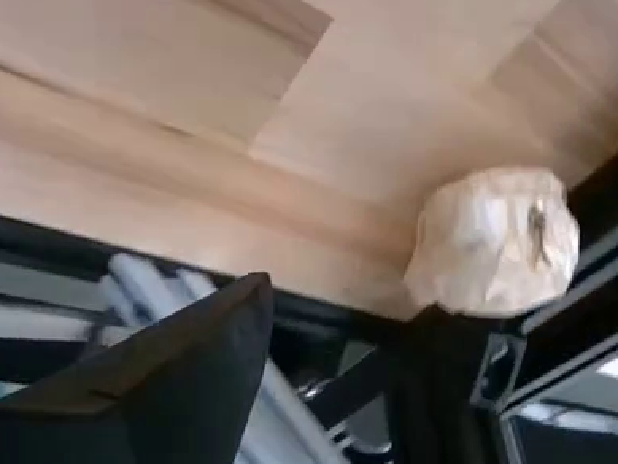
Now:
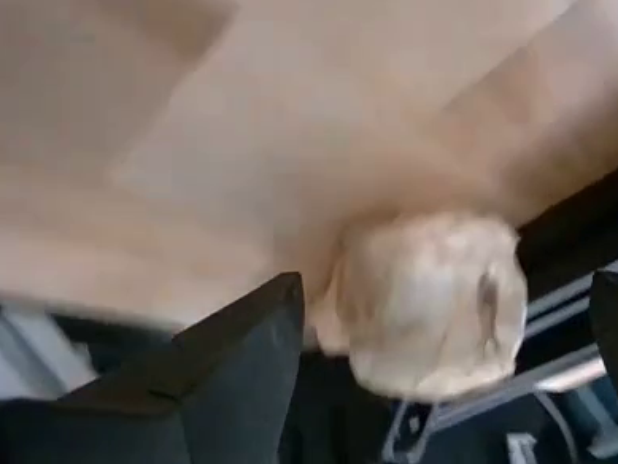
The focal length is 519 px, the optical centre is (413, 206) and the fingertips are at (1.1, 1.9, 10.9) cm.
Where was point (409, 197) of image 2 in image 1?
[475, 158]
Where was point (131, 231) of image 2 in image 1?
[267, 199]
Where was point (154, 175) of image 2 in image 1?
[283, 151]
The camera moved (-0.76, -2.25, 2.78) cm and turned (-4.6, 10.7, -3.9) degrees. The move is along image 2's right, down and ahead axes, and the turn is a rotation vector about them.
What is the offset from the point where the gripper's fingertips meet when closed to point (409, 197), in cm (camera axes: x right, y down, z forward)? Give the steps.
Same point in image 1: (475, 158)
Lens distortion: small
Corrected for the turn = (475, 158) rotated by (4.6, -10.7, 3.9) degrees = (382, 117)
Shift in y = 117 − 197 = -80 px
Pixels from centre = 117 − 206 = -89 px
Depth = (focal length × move down − pixels from centre × move ahead) ÷ shift = (519 × (-2.25) − (-89) × 2.78) ÷ (-80) = (-1167.75 − (-247.42)) ÷ (-80) = -920.33 ÷ (-80) = 11.5 cm
Right of the camera = (x − centre x) × depth ÷ focal length = (409 − 413) × 11.5 ÷ 519 = -0.1 cm
Down from the camera = (y − centre y) × depth ÷ focal length = (197 − 206) × 11.5 ÷ 519 = -0.2 cm
From the fingertips = (right, down, depth) − fingertips = (-0.1, -0.2, 11.5) − (1.1, 1.9, 10.9) = (-1.2, -2.1, 0.6) cm
Between the fingers? maybe
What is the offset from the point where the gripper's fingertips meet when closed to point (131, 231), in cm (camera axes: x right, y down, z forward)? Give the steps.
Same point in image 1: (267, 199)
Lens distortion: small
Corrected for the turn = (267, 199) rotated by (4.6, -10.7, 3.9) degrees = (157, 141)
Shift in y = 141 − 231 = -90 px
Pixels from centre = 141 − 206 = -65 px
Depth = (focal length × move down − pixels from centre × move ahead) ÷ shift = (519 × (-2.25) − (-65) × 2.78) ÷ (-90) = (-1167.75 − (-180.7)) ÷ (-90) = -987.05 ÷ (-90) = 11.0 cm
Right of the camera = (x − centre x) × depth ÷ focal length = (131 − 413) × 11.0 ÷ 519 = -6.0 cm
Down from the camera = (y − centre y) × depth ÷ focal length = (231 − 206) × 11.0 ÷ 519 = 0.5 cm
From the fingertips = (right, down, depth) − fingertips = (-6.0, 0.5, 11.0) − (1.1, 1.9, 10.9) = (-7.1, -1.4, 0.1) cm
Between the fingers? no
